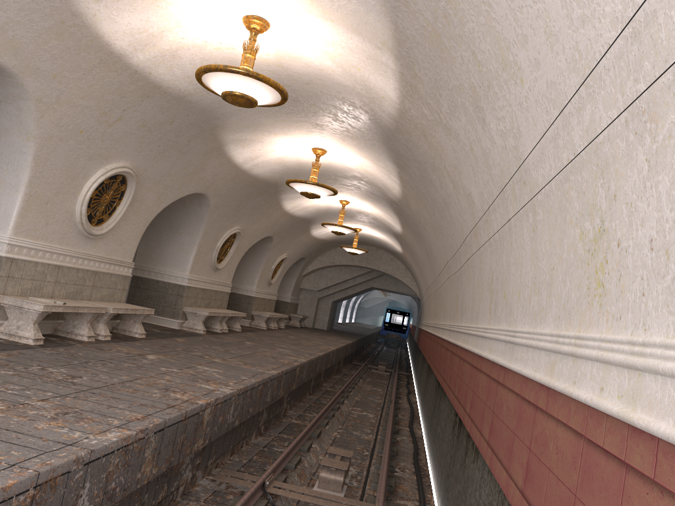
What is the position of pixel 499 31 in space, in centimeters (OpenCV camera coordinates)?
(89, -121, 321)

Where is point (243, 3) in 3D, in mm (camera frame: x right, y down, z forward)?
(-963, -2559, 5996)

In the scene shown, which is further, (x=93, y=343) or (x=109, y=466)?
(x=93, y=343)

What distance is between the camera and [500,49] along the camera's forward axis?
3.31 meters

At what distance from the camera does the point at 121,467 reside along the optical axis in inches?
159

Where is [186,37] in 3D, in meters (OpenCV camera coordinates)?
(-1.73, -2.48, 6.72)

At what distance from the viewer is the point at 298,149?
36.9 ft

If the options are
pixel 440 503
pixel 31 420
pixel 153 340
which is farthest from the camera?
pixel 153 340

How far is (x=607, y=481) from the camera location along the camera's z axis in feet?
6.17

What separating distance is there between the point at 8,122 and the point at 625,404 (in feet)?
23.3

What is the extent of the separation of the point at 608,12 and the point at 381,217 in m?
14.2

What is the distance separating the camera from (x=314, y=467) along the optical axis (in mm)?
8318

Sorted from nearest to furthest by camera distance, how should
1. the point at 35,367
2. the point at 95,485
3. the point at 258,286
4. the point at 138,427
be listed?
1. the point at 95,485
2. the point at 138,427
3. the point at 35,367
4. the point at 258,286

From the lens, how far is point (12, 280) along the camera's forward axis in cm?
731

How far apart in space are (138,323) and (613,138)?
359 inches

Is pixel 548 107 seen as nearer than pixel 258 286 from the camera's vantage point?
Yes

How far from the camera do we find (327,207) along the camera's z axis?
17.0 metres

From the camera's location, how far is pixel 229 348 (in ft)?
36.3

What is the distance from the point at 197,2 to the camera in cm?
605

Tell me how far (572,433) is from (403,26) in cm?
354

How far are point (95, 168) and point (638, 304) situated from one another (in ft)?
25.6

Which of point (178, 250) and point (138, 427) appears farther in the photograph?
point (178, 250)

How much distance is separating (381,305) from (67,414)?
2323 inches
